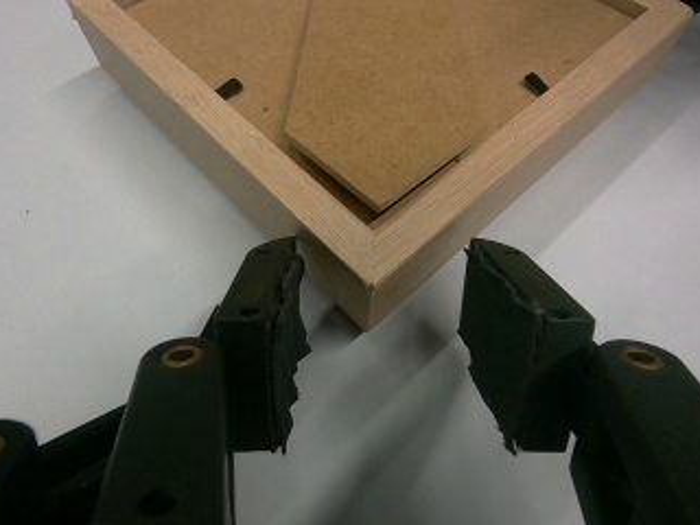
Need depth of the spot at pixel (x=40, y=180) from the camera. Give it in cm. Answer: 13.5
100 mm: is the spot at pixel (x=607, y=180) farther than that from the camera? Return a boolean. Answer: True
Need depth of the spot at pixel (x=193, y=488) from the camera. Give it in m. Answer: 0.046
